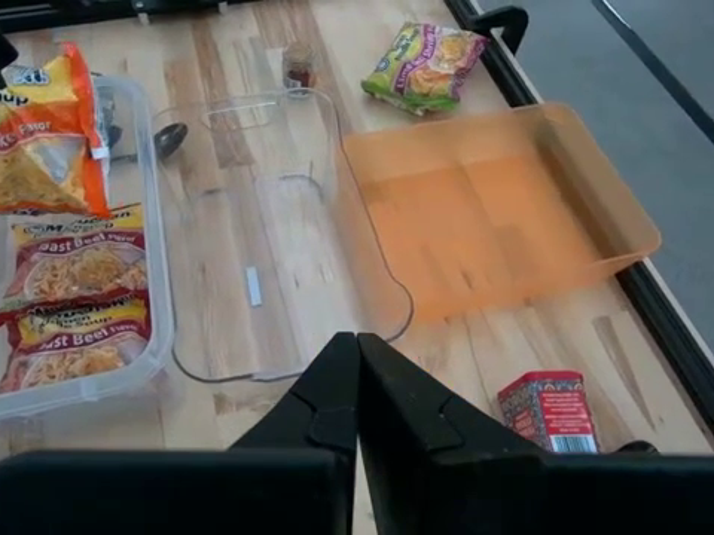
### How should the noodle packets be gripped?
Grip them gently so the noodles inside don't get crushed.

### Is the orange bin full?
No, it's empty.

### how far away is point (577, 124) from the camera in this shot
51.7 cm.

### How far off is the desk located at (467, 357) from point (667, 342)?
18.4 cm.

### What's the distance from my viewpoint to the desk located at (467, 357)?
44.8 cm.

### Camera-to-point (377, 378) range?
8.2 cm.

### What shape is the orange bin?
It is a rectangular, open-topped bin with rounded corners.

